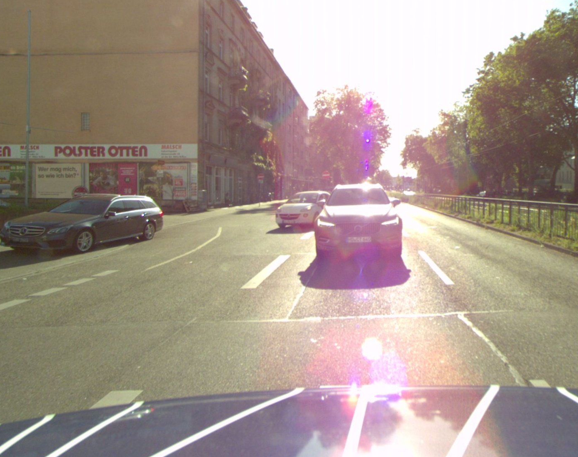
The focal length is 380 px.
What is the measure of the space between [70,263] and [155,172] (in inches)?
748

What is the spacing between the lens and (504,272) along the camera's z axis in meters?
6.57

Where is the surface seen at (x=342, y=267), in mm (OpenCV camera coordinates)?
(1193, 817, 8115)

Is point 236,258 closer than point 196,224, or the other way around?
point 236,258

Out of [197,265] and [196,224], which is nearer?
[197,265]

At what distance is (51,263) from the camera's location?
35.1 ft

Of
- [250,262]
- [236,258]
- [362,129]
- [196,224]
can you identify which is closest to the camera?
[250,262]

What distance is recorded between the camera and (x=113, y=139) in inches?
1163

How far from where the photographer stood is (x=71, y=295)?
295 inches

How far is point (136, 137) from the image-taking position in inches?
1142

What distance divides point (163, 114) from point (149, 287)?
23.3m

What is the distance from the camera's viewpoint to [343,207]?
10.3m

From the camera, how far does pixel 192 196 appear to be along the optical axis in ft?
92.6

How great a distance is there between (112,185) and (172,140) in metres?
5.43

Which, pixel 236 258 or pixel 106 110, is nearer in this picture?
pixel 236 258

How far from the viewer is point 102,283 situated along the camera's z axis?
8265mm

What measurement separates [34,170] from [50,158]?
54.3 inches

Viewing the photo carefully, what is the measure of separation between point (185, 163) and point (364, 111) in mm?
43338

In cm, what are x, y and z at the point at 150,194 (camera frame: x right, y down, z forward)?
(-941, -253, 2955)

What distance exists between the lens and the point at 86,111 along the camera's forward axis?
2995 cm

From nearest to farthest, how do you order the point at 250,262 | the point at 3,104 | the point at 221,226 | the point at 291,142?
1. the point at 250,262
2. the point at 221,226
3. the point at 3,104
4. the point at 291,142

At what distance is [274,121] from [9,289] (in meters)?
42.6

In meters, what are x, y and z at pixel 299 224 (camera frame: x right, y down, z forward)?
(0.55, -0.17, 15.11)
